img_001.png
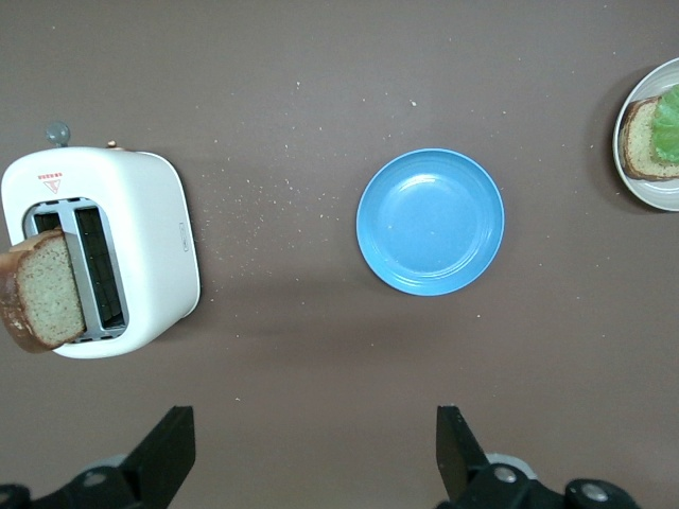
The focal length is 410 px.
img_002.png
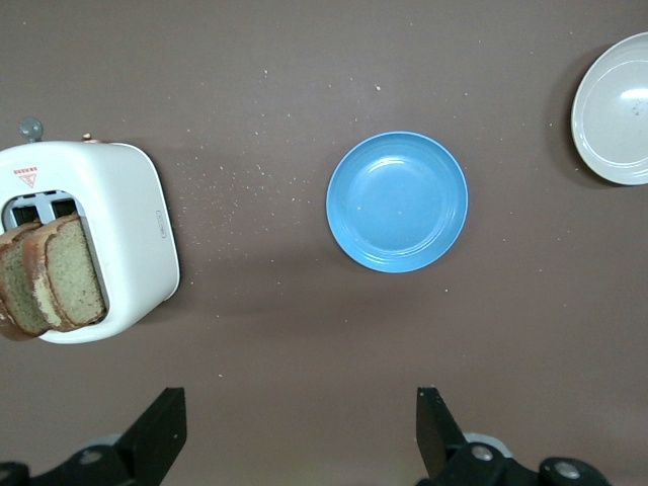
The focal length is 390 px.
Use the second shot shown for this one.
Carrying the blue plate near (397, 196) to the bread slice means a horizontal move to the left in the frame.
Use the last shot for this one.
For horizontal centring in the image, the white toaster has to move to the right.
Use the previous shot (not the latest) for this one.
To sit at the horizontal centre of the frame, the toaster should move right.
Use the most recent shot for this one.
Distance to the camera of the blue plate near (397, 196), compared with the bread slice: farther.
